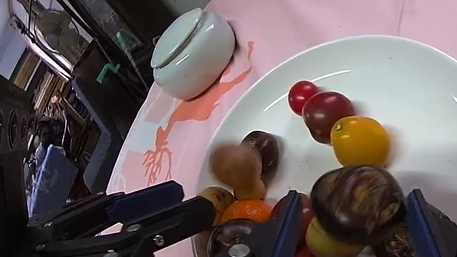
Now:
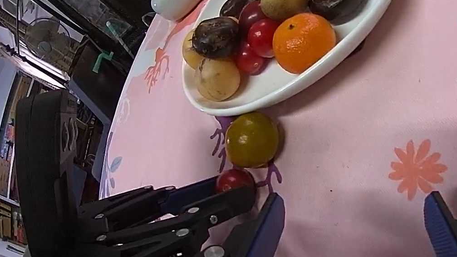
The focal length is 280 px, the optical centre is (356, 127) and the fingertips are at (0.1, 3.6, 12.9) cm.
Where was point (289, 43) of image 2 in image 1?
out of view
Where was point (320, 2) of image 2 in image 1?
[390, 250]
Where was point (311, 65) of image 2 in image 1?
out of view
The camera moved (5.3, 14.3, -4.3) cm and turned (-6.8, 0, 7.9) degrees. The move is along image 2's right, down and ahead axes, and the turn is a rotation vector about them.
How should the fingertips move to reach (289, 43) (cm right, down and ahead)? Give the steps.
Same point in image 1: out of view, so can't triangulate
Depth ≈ 17.7 cm
Right of the camera ≈ -4.5 cm
Down from the camera ≈ -5.6 cm
Offset = (right, down, depth) - fingertips = (-4.5, -5.6, 17.7) - (0.1, 3.6, 12.9) = (-4.6, -9.2, 4.8) cm
If I closed now, would that point be between the fingertips? no
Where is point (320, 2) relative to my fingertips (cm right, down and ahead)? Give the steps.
Same point in image 1: (390, 250)
Lens distortion: too large to triangulate
Depth ≈ 19.4 cm
Right of the camera ≈ -2.7 cm
Down from the camera ≈ -9.4 cm
Offset = (right, down, depth) - fingertips = (-2.7, -9.4, 19.4) - (0.1, 3.6, 12.9) = (-2.8, -13.0, 6.5) cm
If I closed now, would that point be between the fingertips? no
